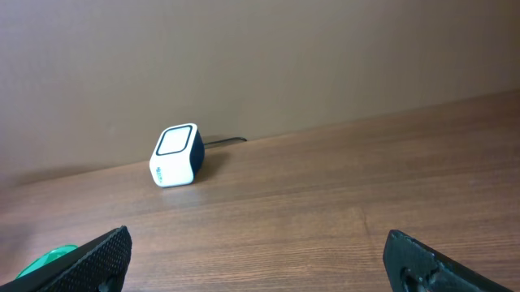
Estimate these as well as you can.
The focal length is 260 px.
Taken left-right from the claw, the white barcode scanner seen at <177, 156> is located 6.2 inches left.
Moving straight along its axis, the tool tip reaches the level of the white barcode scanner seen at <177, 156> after 15.0 inches.
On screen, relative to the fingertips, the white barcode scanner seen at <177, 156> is higher.
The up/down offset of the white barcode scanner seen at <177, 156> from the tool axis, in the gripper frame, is 6.4 inches down.
